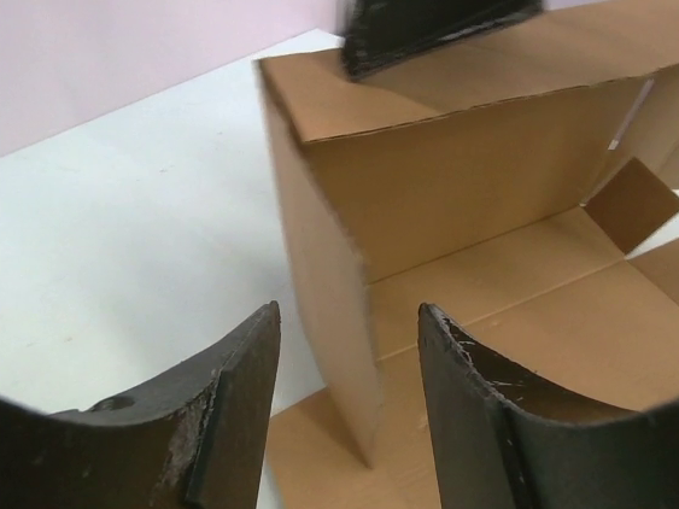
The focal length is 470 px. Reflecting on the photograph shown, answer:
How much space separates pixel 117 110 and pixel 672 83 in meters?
0.508

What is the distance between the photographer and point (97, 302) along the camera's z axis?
337 millimetres

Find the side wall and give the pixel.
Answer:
(326, 292)

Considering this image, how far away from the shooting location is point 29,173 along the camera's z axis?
0.436m

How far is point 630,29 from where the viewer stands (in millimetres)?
233

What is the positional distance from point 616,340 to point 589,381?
43 mm

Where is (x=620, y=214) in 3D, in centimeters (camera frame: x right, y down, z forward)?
(22.6, -3.2, 36.9)

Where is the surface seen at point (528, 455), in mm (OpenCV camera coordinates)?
(23, 25, 56)

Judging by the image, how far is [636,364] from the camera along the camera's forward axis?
0.303 meters

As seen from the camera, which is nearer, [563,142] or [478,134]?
[478,134]

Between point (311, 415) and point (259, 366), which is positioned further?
point (311, 415)

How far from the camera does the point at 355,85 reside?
19.2 cm

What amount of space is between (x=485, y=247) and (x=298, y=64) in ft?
0.746

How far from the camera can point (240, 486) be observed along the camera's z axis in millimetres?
99

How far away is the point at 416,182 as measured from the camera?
0.281m

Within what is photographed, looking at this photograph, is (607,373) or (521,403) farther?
(607,373)

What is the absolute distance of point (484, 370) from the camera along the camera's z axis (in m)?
0.090

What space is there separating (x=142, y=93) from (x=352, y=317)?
469 millimetres
